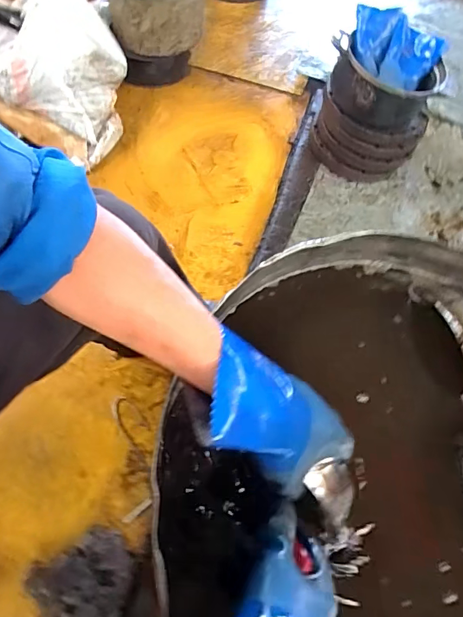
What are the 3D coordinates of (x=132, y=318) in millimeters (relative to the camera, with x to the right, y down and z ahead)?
(-86, 2, 367)

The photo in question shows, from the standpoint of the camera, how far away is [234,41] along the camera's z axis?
124.7 cm

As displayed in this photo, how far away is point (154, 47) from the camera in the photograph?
100.3 centimetres

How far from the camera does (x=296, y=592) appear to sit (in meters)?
0.392

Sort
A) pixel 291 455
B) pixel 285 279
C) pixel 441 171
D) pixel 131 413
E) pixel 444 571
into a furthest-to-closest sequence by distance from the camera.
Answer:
pixel 441 171 → pixel 131 413 → pixel 285 279 → pixel 444 571 → pixel 291 455

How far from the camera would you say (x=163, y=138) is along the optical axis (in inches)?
42.73

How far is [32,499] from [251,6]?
1.443 m

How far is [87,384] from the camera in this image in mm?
857

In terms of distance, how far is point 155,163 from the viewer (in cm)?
104.8

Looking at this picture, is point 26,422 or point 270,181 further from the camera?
point 270,181

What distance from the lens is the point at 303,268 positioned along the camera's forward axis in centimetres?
61.6

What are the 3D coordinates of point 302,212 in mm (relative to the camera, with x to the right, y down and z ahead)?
(164, -244, 1022)

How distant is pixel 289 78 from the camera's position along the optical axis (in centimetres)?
120.2

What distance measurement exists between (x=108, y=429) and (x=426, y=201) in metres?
0.905

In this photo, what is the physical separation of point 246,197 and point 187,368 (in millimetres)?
756

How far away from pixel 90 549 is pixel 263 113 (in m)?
1.052

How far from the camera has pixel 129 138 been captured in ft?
3.562

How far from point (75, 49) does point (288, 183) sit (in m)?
0.611

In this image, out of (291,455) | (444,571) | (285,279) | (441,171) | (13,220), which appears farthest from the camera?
(441,171)

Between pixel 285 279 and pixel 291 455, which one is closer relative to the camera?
pixel 291 455

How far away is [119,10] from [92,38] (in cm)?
10.4

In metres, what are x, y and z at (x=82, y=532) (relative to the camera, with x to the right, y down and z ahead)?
(-0.252, 0.350, 0.778)
